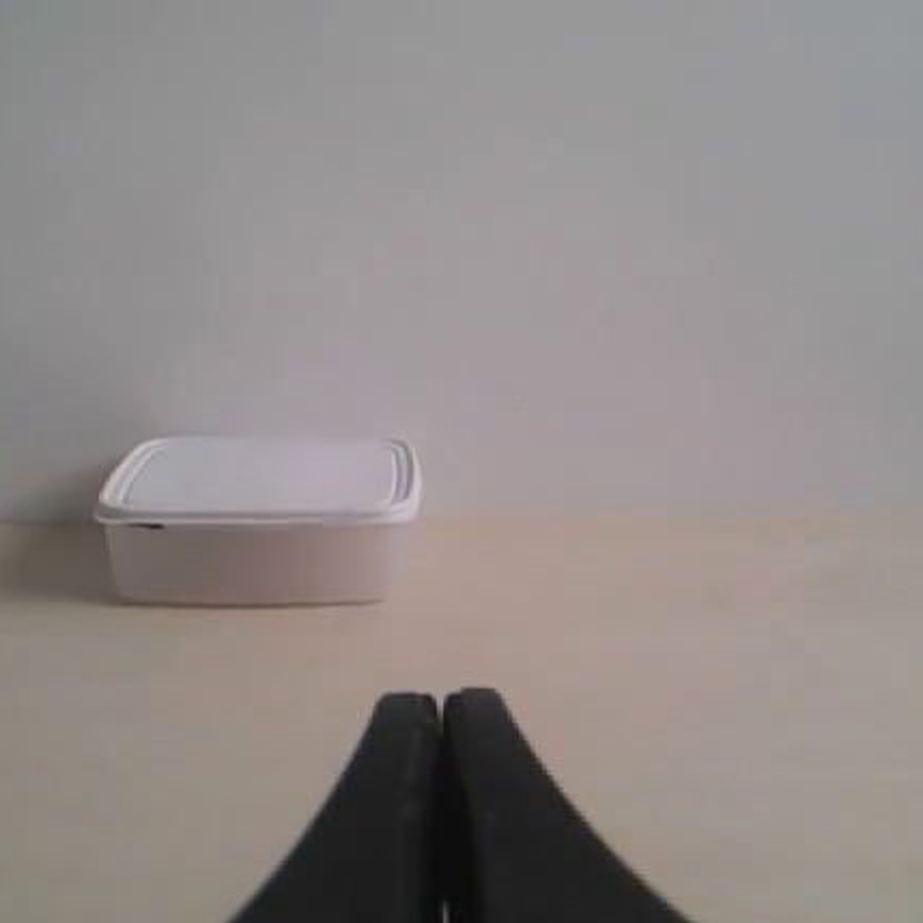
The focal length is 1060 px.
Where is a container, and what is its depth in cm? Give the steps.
Position in the image: (257, 523)
Endpoints: (97, 521), (412, 521)
Span in the image = 412 - 97 = 315 px
True span ≈ 17.7 cm
Distance from the camera = focal length · true span / span in the image = 1060 · 17.7 / 315 = 59.6 cm
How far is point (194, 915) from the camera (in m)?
0.398
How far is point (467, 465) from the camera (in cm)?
73.1
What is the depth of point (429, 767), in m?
0.098
